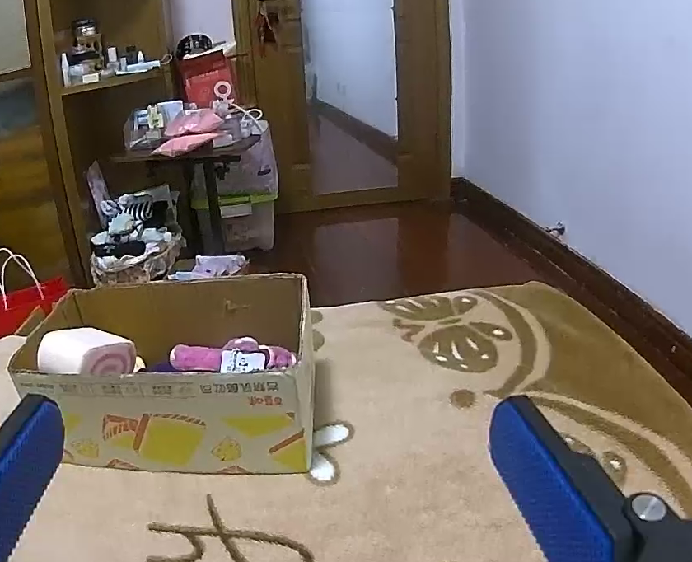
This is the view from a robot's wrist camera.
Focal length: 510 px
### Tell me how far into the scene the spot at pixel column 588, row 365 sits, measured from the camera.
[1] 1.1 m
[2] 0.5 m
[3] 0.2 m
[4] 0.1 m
2

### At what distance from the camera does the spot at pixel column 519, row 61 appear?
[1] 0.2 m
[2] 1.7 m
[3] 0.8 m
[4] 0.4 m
2

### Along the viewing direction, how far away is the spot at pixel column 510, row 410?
0.1 m

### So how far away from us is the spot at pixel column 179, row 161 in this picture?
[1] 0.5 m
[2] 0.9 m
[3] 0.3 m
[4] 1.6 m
4

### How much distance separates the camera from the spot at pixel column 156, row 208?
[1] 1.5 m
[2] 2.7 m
1

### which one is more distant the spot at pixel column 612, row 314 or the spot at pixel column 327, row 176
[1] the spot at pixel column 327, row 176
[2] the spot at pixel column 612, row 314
1

